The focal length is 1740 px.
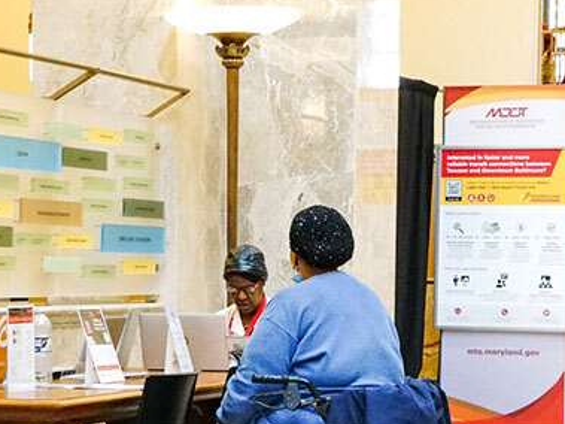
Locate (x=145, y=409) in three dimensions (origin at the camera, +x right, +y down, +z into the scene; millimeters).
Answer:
(-426, 614, 5364)

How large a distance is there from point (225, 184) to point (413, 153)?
7.57 feet

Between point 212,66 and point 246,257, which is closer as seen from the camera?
point 246,257

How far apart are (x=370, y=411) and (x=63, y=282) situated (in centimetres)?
364

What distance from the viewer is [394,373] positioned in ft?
17.8

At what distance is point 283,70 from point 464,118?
1918mm

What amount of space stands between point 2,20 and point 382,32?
13.1 feet

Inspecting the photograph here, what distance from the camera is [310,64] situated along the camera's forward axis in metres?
9.87

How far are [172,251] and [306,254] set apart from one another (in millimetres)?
4040

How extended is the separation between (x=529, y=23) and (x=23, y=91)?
156 inches

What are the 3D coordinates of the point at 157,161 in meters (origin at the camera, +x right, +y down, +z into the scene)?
(-0.68, -0.27, 9.43)

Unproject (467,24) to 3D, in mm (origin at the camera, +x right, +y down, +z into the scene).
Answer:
(1441, -1461, 13757)

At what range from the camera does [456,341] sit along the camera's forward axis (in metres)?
11.5

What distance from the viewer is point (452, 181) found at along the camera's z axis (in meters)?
11.4

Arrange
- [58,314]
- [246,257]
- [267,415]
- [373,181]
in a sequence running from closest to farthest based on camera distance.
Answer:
[267,415]
[246,257]
[58,314]
[373,181]

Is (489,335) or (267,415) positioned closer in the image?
(267,415)

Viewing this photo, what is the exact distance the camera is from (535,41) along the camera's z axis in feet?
44.9

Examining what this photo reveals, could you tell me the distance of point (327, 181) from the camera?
984 centimetres

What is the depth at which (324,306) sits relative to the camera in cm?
546

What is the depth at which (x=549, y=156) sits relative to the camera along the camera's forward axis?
11.2 m

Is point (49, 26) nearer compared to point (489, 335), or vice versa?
point (49, 26)

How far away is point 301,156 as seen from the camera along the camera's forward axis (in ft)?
32.4

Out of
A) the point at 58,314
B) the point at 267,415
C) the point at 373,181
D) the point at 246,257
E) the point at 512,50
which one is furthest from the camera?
the point at 512,50
